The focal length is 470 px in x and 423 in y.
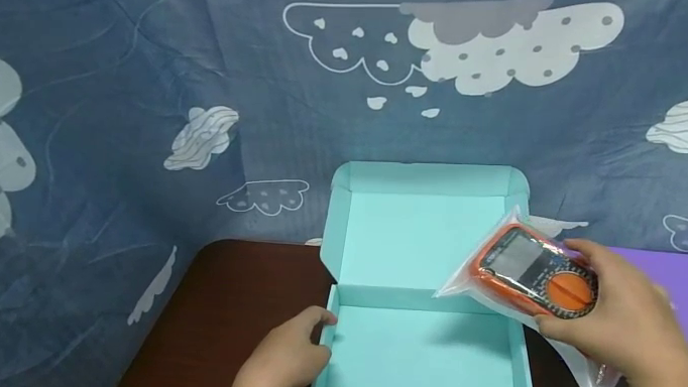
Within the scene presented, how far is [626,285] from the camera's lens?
0.36 metres

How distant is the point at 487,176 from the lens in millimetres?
656

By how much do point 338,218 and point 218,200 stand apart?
6.91 inches

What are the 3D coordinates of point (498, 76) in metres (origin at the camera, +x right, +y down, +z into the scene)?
(0.167, -0.138, 0.519)

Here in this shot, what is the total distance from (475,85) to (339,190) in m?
0.23

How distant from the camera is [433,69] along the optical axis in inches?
19.99

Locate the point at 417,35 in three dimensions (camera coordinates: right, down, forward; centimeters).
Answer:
(7.3, -16.7, 47.8)

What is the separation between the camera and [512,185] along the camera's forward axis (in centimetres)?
64.5

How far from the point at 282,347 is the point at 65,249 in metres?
0.21

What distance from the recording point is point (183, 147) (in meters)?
0.54

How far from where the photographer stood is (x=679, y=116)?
543 millimetres

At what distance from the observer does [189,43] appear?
53.0 cm

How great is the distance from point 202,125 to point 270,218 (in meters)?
0.20

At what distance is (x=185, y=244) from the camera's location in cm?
67.3

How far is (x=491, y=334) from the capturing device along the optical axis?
0.54m

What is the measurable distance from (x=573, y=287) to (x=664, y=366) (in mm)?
117

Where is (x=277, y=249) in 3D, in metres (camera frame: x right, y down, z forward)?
(-0.147, 0.139, 1.037)
